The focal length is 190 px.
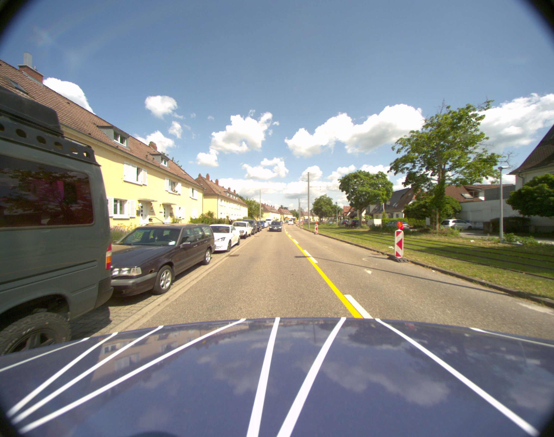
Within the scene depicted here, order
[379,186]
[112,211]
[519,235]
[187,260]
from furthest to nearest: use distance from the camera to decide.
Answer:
1. [379,186]
2. [519,235]
3. [112,211]
4. [187,260]

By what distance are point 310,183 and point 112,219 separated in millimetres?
27854

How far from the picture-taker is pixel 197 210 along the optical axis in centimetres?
2772

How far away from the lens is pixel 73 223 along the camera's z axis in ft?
7.34

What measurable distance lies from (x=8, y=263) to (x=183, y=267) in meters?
3.51

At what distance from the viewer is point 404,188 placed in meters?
21.5

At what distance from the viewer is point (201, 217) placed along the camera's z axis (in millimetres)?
29081

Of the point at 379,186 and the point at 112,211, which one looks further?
the point at 379,186

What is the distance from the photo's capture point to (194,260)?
18.6 ft

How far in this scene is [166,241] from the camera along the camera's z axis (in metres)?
6.61

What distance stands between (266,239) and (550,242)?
77.2ft

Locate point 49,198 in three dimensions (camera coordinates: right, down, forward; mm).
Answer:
(-2362, -232, 2006)

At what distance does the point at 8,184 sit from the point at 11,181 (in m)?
0.03

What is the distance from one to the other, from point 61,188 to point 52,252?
0.71 m

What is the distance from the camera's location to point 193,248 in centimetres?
568

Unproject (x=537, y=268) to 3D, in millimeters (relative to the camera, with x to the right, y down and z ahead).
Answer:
(10205, 1900, 7644)

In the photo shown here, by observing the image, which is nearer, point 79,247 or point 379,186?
point 79,247

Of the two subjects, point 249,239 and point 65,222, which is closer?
point 65,222

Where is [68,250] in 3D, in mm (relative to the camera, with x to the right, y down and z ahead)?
(-2254, 319, 2087)

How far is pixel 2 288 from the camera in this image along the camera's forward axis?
5.20ft

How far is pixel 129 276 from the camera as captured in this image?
3446 millimetres

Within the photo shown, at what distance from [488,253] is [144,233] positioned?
670 inches

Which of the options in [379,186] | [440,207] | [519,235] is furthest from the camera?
[379,186]
